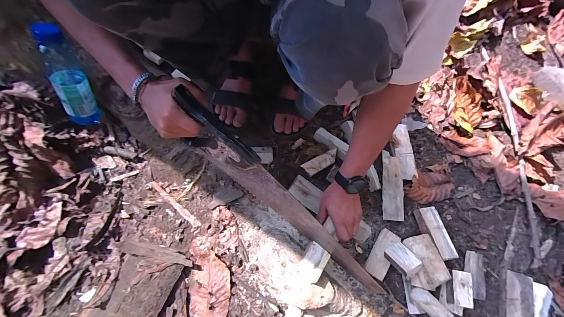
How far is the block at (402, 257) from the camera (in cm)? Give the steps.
Edges: (389, 246), (416, 272)
Actual size ≈ 8.1 cm
Size in the image = √((416 - 389)² + (272 - 246)²) = 37 px
Focal length ≈ 240 px
Distance = focal length × actual size / size in the image = 240 × 8.1 / 37 = 52.5 cm
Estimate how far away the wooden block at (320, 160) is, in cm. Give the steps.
Edges: (302, 168), (336, 149)
Actual size ≈ 9.7 cm
Size in the image = √((336 - 302)² + (168 - 149)²) = 39 px
Distance = focal length × actual size / size in the image = 240 × 9.7 / 39 = 59.7 cm
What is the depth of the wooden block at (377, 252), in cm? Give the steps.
Edges: (392, 232), (372, 276)
Actual size ≈ 10.9 cm
Size in the image = √((392 - 372)² + (276 - 232)²) = 48 px
Distance = focal length × actual size / size in the image = 240 × 10.9 / 48 = 54.5 cm
